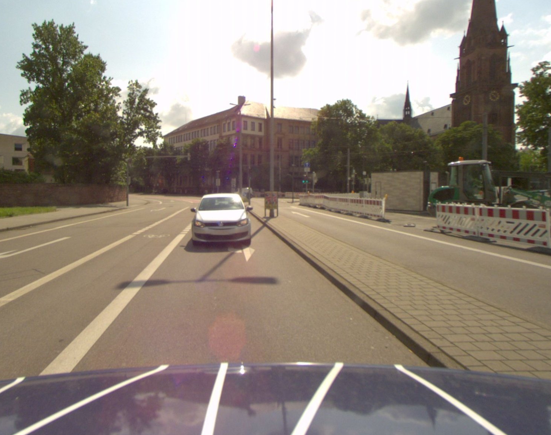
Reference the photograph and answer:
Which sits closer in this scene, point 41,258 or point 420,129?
point 41,258

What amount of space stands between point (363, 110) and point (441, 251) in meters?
68.4

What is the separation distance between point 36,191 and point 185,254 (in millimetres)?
28021

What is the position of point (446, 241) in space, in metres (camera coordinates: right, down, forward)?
(5.45, 0.74, 12.22)

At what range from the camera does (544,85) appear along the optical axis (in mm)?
51671

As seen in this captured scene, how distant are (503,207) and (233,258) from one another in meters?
11.1

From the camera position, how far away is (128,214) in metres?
22.6

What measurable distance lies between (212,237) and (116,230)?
24.1ft

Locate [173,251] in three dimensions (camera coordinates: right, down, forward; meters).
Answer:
(-2.87, 0.94, 9.14)

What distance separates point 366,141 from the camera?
232ft

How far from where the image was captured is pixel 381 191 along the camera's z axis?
27.2m

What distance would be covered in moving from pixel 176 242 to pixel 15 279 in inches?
198

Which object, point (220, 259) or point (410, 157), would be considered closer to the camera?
point (220, 259)

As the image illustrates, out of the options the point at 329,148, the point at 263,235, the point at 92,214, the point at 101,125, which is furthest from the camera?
the point at 329,148

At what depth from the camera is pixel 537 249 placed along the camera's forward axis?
9.86 m

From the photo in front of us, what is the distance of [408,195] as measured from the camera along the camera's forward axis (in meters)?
25.7

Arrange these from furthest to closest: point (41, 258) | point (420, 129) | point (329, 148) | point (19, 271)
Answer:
point (420, 129)
point (329, 148)
point (41, 258)
point (19, 271)

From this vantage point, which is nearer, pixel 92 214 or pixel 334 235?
pixel 334 235

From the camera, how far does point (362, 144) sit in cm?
7565

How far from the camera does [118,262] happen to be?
780 centimetres

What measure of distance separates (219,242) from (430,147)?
74.7 m

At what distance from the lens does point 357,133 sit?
70.5 metres

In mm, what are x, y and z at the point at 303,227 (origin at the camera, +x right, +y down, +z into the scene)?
(1000, 346, 13753)
